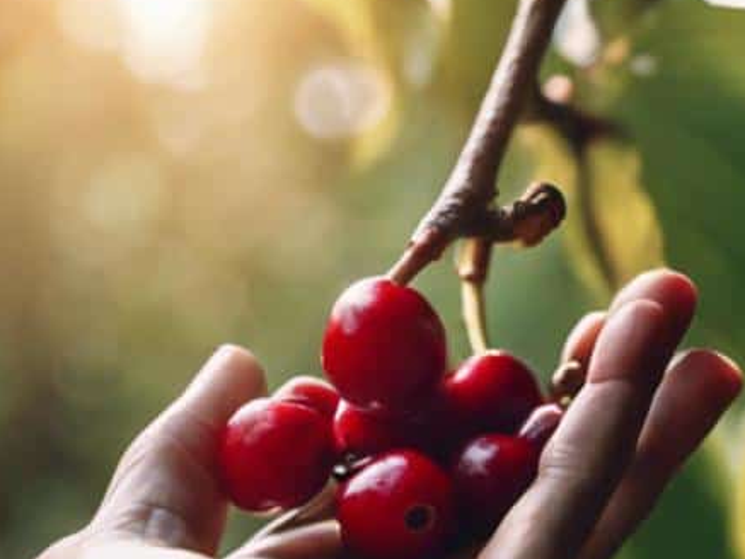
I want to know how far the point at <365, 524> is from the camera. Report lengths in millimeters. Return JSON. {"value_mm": 306}
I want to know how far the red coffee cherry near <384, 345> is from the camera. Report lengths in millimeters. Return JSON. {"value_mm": 304}
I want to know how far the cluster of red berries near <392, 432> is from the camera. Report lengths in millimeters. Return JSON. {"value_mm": 324}
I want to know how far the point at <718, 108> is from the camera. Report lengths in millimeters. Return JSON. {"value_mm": 407}
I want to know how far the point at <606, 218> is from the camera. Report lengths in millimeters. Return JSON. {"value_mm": 393}
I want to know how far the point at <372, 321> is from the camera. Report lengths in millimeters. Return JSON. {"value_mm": 303}
